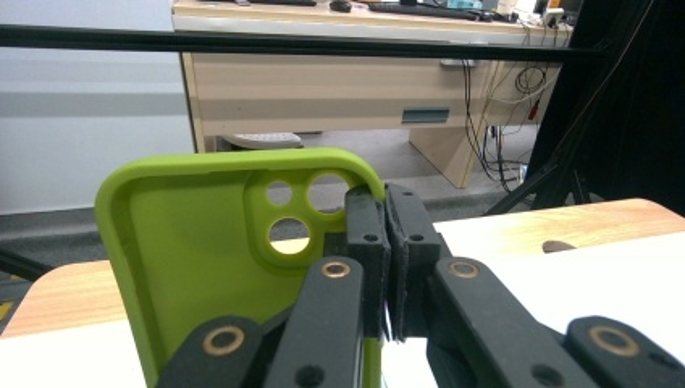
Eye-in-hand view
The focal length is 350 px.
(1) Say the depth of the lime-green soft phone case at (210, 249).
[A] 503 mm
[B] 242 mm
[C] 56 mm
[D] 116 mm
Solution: [D] 116 mm
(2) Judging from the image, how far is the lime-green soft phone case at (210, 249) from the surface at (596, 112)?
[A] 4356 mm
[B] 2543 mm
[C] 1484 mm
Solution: [C] 1484 mm
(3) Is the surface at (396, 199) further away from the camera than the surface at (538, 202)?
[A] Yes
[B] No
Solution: [B] No
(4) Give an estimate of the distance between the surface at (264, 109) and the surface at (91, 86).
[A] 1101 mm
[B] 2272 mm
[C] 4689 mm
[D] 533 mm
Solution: [D] 533 mm
